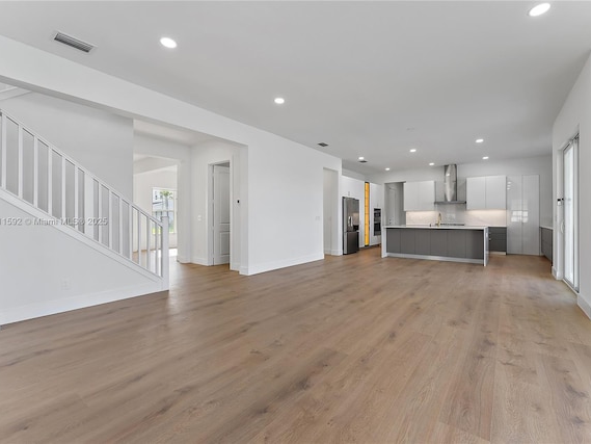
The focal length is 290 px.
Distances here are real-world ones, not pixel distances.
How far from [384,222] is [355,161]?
11.7 feet

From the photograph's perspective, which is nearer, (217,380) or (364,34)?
(217,380)

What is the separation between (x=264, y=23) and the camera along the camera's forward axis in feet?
8.62

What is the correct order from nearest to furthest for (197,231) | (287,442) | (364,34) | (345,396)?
(287,442) → (345,396) → (364,34) → (197,231)

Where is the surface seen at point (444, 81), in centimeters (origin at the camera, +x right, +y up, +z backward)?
(193, 182, -364)

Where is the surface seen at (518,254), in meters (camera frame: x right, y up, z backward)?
(6.74, -0.97, -8.36)

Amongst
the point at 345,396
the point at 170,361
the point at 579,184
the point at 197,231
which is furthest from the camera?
the point at 197,231

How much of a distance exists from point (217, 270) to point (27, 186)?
10.9 ft

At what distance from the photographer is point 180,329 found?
2963 millimetres

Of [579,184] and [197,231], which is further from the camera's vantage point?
[197,231]

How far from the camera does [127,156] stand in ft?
16.1

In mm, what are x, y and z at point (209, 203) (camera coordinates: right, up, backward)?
(-2052, 447, -6951)

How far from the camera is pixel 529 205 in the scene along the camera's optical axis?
823cm

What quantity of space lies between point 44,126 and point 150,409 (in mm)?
4342

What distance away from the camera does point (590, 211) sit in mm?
3005

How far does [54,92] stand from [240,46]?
219 centimetres

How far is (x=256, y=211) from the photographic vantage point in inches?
230

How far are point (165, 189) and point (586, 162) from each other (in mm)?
10997

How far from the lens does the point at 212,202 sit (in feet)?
23.0

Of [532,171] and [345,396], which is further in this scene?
[532,171]

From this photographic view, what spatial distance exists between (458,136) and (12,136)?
24.9 feet

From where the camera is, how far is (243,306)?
370cm

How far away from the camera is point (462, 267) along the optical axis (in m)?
6.20
